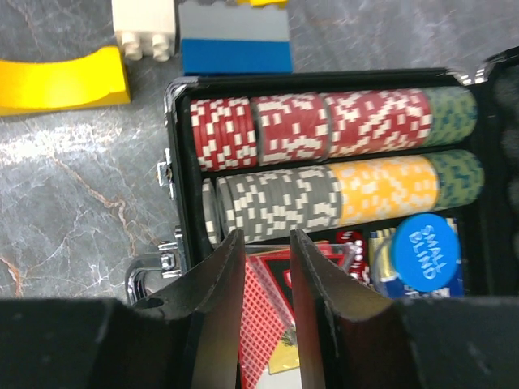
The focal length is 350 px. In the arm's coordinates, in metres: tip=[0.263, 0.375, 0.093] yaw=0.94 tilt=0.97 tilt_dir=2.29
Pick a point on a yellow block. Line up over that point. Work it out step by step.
Yellow block: at (8, 88)
Going straight down, the gripper lands at: (231, 227)
Gap right in the picture ≈ -0.121 m
Gap up in the picture ≈ 0.075 m
Picture right, in the arm's axes = (cos(yaw), sin(yaw)) = (cos(0.94), sin(0.94)) = (0.590, 0.808)
Picture up, in the arm's axes = (-sin(yaw), cos(yaw)) = (-0.808, 0.590)
Move = gap right × picture right + gap up × picture up = -0.121 × (0.590, 0.808) + 0.075 × (-0.808, 0.590) = (-0.132, -0.054) m
Target = tip + move = (0.263, 0.375) + (-0.132, -0.054) = (0.131, 0.321) m
Distance to move = √((-0.132)² + (-0.054)²) = 0.143 m
Lined up to begin with (within 0.02 m)? 0.143 ≥ 0.02, so no
